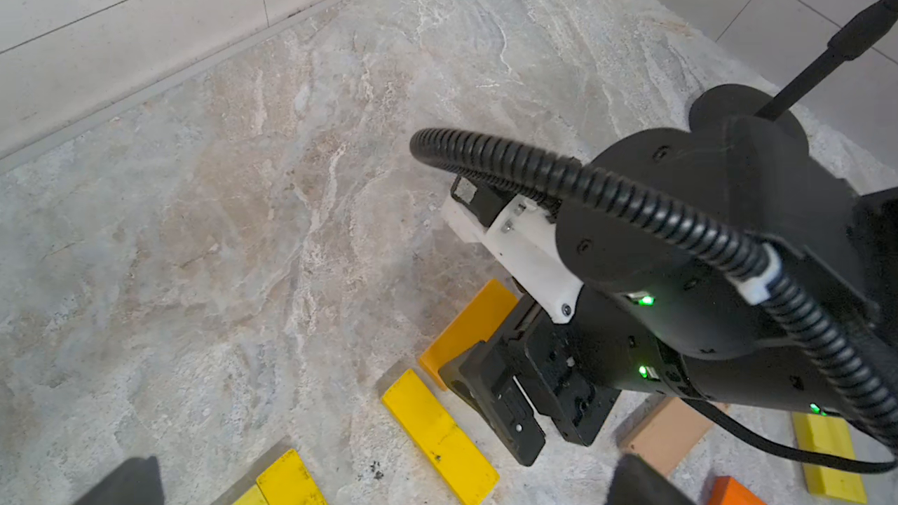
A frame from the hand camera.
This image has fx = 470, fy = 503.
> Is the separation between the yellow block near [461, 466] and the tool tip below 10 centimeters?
No
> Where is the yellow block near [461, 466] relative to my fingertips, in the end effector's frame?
Right: 5.3 centimeters, down: 20.2 centimeters, forward: 14.5 centimeters
